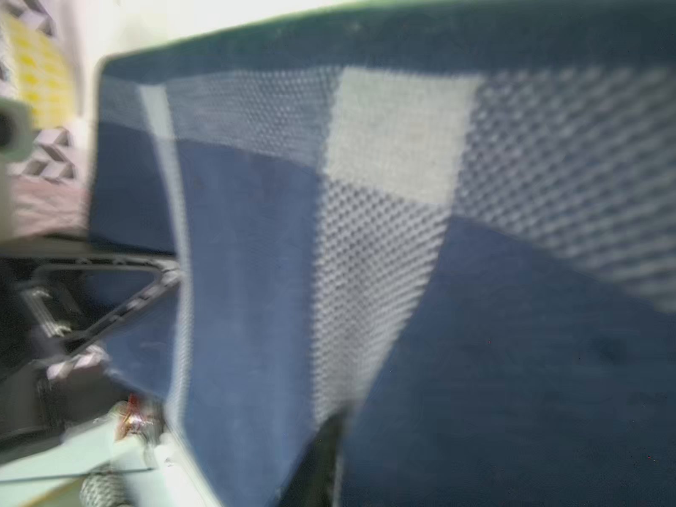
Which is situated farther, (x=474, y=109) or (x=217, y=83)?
(x=217, y=83)

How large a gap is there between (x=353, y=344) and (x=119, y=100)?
16.1cm

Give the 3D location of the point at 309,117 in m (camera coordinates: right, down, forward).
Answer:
(-0.007, -0.034, 0.076)

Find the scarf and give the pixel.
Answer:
(464, 306)

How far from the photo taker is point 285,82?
0.259 feet

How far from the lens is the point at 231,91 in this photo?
0.307 feet

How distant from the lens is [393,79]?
6.2 centimetres

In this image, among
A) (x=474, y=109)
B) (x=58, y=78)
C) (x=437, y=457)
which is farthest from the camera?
(x=58, y=78)

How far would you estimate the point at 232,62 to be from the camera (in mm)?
90

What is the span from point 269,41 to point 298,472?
0.106m

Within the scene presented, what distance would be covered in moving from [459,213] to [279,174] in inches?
2.12

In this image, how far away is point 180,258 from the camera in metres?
0.160

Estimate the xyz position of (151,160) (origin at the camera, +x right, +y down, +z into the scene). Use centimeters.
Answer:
(-9.5, -4.4, 14.9)

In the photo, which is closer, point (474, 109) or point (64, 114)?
point (474, 109)

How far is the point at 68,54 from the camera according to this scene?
0.327 m

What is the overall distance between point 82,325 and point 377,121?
0.683 feet

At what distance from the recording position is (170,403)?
193 millimetres

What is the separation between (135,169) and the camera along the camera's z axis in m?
0.160
